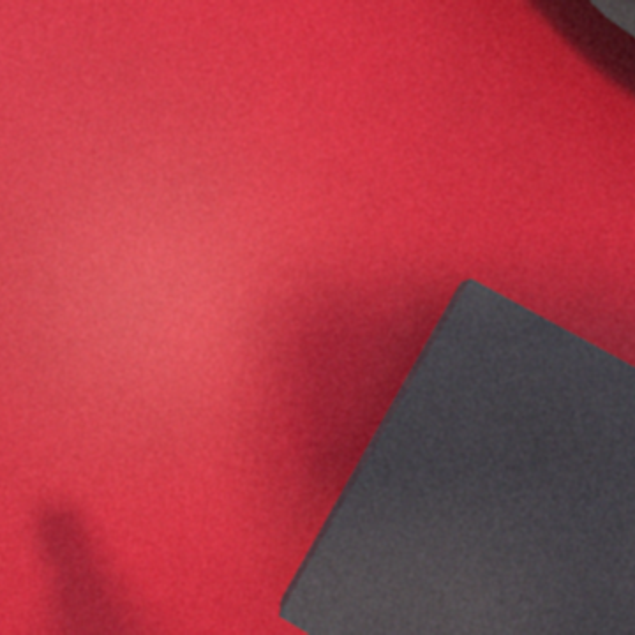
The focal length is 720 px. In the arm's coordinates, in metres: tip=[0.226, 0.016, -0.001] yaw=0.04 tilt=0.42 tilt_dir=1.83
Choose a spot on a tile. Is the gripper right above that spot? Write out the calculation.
Tile: pixel (545, 496)
Where the gripper would land: (309, 515)
Gap right in the image: about 0.035 m
Gap up in the image: about 0.007 m
Image right, in the arm's axes = (cos(yaw), sin(yaw)) = (cos(0.04), sin(0.04)) = (0.999, 0.040)
Image up, in the arm's axes = (-sin(yaw), cos(yaw)) = (-0.040, 0.999)
Move = gap right * image right + gap up * image up = 0.035 * (0.999, 0.040) + 0.007 * (-0.040, 0.999) = (0.035, 0.008) m
Goal = tip + move = (0.226, 0.016) + (0.035, 0.008) = (0.261, 0.024) m
Distance to move = sqrt(0.035^2 + 0.008^2) = 0.036 m
Lined up (within 0.02 m)? 0.036 >= 0.02, so no
